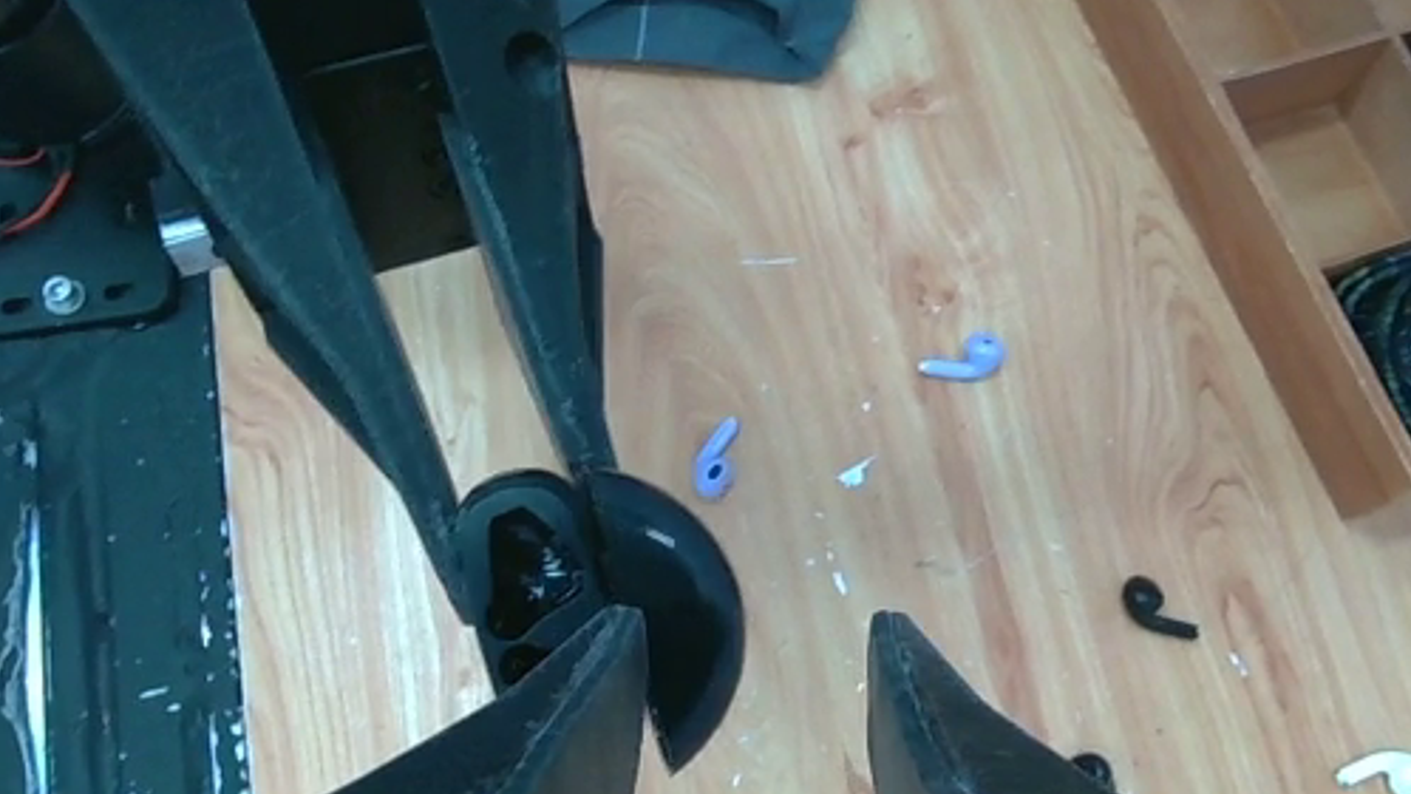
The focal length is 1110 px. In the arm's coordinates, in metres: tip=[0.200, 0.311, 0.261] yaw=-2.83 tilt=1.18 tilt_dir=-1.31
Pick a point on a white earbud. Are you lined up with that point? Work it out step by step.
White earbud: at (1406, 772)
Spot straight below the gripper: (742, 667)
Gap right in the picture ≈ 0.256 m
Gap up in the picture ≈ -0.002 m
Picture right, in the arm's axes = (cos(yaw), sin(yaw)) = (cos(-2.83), sin(-2.83)) = (-0.952, -0.307)
Picture up, in the arm's axes = (-sin(yaw), cos(yaw)) = (0.307, -0.952)
Move = gap right · picture right + gap up · picture up = 0.256 · (-0.952, -0.307) + (-0.002) · (0.307, -0.952) = (-0.244, -0.077) m
Goal = tip + move = (0.200, 0.311) + (-0.244, -0.077) = (-0.044, 0.234) m
Length of the move = √((-0.244)² + (-0.077)²) = 0.256 m
Lined up (within 0.02 m)? 0.256 ≥ 0.02, so no
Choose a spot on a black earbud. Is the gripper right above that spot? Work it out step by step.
Black earbud: at (1140, 594)
Spot straight below the gripper: (742, 667)
Gap right in the picture ≈ 0.160 m
Gap up in the picture ≈ 0.062 m
Picture right, in the arm's axes = (cos(yaw), sin(yaw)) = (cos(-2.83), sin(-2.83)) = (-0.952, -0.307)
Picture up, in the arm's axes = (-sin(yaw), cos(yaw)) = (0.307, -0.952)
Move = gap right · picture right + gap up · picture up = 0.160 · (-0.952, -0.307) + 0.062 · (0.307, -0.952) = (-0.133, -0.108) m
Goal = tip + move = (0.200, 0.311) + (-0.133, -0.108) = (0.067, 0.203) m
Length of the move = √((-0.133)² + (-0.108)²) = 0.171 m
Lined up (within 0.02 m)? 0.171 ≥ 0.02, so no
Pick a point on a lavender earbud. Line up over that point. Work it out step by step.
Lavender earbud: at (984, 347)
Spot straight below the gripper: (742, 667)
Gap right in the picture ≈ 0.106 m
Gap up in the picture ≈ 0.158 m
Picture right, in the arm's axes = (cos(yaw), sin(yaw)) = (cos(-2.83), sin(-2.83)) = (-0.952, -0.307)
Picture up, in the arm's axes = (-sin(yaw), cos(yaw)) = (0.307, -0.952)
Move = gap right · picture right + gap up · picture up = 0.106 · (-0.952, -0.307) + 0.158 · (0.307, -0.952) = (-0.052, -0.183) m
Goal = tip + move = (0.200, 0.311) + (-0.052, -0.183) = (0.148, 0.128) m
Length of the move = √((-0.052)² + (-0.183)²) = 0.190 m
Lined up before moving (within 0.02 m)? 0.190 ≥ 0.02, so no
